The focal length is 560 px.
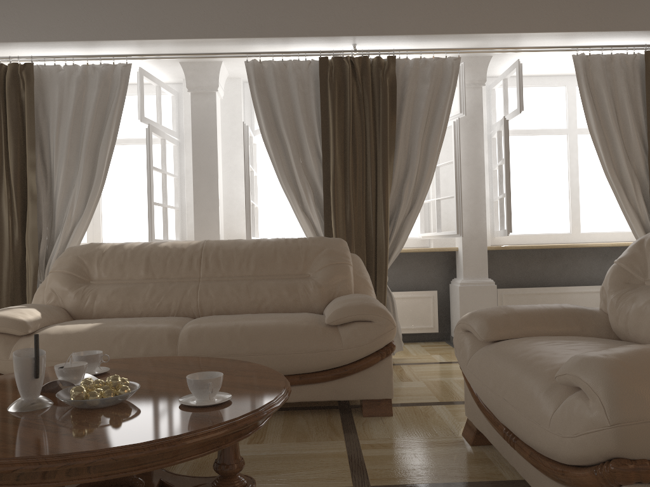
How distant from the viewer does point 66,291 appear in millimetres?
3191

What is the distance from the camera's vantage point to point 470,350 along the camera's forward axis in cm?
222

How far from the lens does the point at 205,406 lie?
5.12 feet

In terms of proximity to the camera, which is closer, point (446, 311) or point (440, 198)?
point (440, 198)

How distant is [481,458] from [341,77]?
280 centimetres

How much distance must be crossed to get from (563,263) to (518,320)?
300cm

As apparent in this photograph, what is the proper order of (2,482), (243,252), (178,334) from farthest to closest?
(243,252), (178,334), (2,482)

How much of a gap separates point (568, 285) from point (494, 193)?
40.2 inches

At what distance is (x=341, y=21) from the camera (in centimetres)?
393

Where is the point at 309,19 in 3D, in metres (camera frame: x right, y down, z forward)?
(-0.11, -1.56, 3.92)

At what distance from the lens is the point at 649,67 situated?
409 centimetres

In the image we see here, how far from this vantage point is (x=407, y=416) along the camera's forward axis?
2.71m

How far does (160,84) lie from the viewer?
455cm

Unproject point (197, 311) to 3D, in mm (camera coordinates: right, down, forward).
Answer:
(-729, 389, 3206)

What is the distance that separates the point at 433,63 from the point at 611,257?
2346mm

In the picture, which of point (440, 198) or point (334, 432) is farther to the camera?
point (440, 198)

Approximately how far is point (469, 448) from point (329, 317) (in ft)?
2.86

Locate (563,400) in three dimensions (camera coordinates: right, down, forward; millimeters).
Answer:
(618, 406, 1456)

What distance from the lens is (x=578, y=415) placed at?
4.24 feet

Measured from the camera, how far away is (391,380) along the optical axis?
8.99 ft

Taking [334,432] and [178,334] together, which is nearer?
[334,432]

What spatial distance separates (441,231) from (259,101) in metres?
1.78

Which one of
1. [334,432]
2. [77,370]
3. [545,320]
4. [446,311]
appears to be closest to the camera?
[77,370]
